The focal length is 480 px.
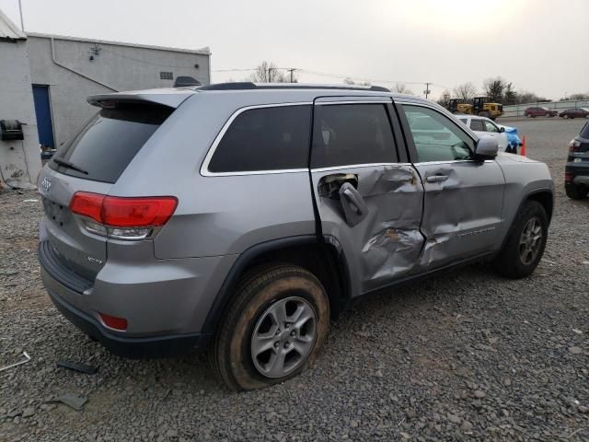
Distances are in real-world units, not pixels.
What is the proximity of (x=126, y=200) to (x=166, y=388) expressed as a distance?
1.29 meters

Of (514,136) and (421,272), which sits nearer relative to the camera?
(421,272)

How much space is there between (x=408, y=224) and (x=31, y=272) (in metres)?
3.78

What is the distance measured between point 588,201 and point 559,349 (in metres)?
6.90

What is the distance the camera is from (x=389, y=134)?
11.2ft

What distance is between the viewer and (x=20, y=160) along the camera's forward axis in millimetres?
10867

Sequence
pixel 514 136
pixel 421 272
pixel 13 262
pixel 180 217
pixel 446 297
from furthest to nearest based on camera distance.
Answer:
pixel 514 136
pixel 13 262
pixel 446 297
pixel 421 272
pixel 180 217

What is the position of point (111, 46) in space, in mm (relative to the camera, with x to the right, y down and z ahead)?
(-7138, -6815, 18844)

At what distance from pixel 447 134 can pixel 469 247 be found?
94cm

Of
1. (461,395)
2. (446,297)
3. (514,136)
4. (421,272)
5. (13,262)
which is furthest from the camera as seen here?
(514,136)

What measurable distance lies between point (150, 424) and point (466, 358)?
2.05m

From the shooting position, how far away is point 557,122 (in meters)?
47.7

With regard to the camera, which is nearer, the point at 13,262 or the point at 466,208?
the point at 466,208

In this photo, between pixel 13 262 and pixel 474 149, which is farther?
pixel 13 262

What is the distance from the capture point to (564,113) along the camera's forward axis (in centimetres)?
5828

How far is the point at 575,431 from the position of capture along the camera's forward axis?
2.56 m

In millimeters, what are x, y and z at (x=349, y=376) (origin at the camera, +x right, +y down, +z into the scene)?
(348, 984, 3061)

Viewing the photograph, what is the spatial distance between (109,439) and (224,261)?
1.09m

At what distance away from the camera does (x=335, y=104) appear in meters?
3.18

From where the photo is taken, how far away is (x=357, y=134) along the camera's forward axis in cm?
325

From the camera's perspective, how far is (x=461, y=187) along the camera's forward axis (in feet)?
12.4

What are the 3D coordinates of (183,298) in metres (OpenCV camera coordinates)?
(-0.56, 0.39, 2.43)

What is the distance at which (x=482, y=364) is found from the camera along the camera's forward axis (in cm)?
319
